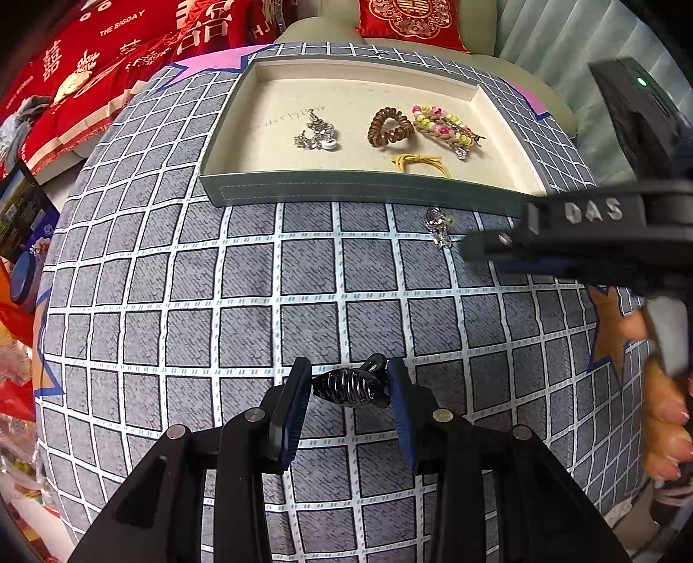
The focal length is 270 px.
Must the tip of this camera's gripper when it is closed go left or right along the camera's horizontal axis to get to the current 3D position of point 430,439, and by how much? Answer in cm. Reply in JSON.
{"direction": "right", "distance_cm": 2.5}

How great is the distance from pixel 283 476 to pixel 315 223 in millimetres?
166

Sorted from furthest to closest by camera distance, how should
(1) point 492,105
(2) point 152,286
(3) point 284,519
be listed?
1. (1) point 492,105
2. (2) point 152,286
3. (3) point 284,519

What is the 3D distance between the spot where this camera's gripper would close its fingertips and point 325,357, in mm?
27

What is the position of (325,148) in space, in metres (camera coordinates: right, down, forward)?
(-0.021, -0.124, 0.200)

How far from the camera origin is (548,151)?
27.6cm

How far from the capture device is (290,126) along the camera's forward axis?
20.7 centimetres

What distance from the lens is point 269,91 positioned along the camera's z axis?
22.7cm

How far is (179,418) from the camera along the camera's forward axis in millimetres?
129

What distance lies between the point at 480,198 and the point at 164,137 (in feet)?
1.039

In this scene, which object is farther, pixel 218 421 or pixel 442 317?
pixel 442 317

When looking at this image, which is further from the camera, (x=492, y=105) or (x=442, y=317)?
(x=492, y=105)

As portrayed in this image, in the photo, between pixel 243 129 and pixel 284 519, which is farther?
pixel 243 129

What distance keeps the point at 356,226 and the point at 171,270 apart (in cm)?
13.5

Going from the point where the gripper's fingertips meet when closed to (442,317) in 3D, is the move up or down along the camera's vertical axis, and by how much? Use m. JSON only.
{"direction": "up", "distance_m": 0.021}

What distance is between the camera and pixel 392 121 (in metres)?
0.223

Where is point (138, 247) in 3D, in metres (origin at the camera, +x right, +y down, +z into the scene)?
(-0.166, -0.038, 0.159)

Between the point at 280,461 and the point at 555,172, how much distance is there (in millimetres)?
421

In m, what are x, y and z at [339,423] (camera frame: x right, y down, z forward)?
(-0.006, 0.074, 0.143)

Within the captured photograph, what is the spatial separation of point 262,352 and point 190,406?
6.1 centimetres

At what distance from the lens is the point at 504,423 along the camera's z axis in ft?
0.499

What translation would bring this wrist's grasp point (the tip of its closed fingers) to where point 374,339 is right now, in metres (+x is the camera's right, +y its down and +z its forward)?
(0.015, -0.009, 0.029)

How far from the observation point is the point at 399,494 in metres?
0.131

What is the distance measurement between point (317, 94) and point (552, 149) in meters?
0.360

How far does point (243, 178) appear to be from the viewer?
0.151 m

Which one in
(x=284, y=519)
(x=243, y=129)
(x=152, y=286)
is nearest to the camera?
(x=284, y=519)

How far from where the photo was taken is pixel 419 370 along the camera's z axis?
0.517 ft
